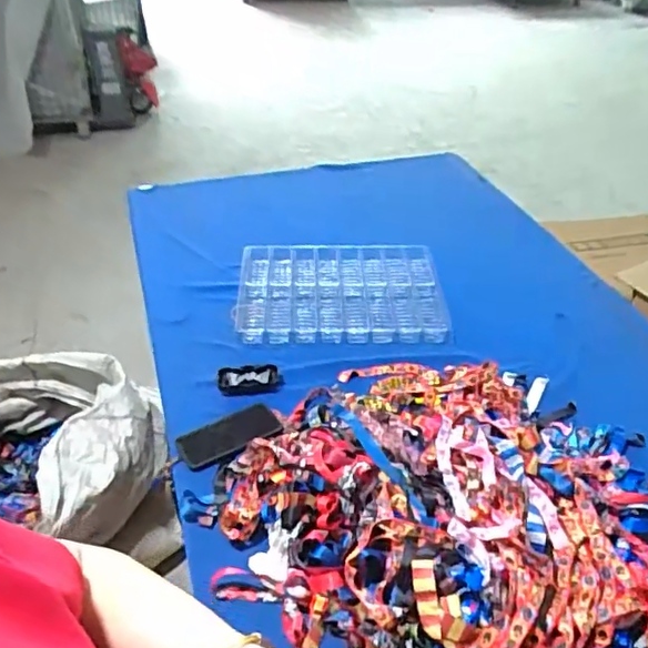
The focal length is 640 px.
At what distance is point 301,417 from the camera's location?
107.6 cm

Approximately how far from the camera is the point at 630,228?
8.390ft

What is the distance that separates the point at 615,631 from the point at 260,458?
1.761 feet

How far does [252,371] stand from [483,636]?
606mm

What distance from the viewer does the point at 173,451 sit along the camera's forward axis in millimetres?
1018

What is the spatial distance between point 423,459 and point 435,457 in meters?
0.02

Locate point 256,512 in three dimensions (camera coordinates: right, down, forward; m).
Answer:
(-0.094, 0.263, 0.887)

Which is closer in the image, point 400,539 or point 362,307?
point 400,539

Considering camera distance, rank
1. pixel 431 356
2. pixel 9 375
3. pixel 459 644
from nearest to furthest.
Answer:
pixel 459 644 → pixel 431 356 → pixel 9 375

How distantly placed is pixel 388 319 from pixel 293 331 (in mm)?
221

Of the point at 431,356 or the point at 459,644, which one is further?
the point at 431,356

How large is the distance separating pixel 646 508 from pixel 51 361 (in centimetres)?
137.3

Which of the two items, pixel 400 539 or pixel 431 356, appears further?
pixel 431 356

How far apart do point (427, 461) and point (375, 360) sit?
32.7 cm

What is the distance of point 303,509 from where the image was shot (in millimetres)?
865

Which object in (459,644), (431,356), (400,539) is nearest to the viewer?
(459,644)

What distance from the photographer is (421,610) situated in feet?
2.43

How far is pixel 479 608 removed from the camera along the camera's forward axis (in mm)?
740

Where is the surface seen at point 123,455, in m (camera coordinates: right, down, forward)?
(-0.452, 0.298, 1.456)

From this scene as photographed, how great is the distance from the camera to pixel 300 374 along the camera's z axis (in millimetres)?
1192

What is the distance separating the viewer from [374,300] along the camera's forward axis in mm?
1411

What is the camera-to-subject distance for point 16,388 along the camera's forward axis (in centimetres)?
169.7

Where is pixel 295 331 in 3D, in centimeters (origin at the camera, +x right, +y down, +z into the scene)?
(-5.5, 1.5, 126.2)
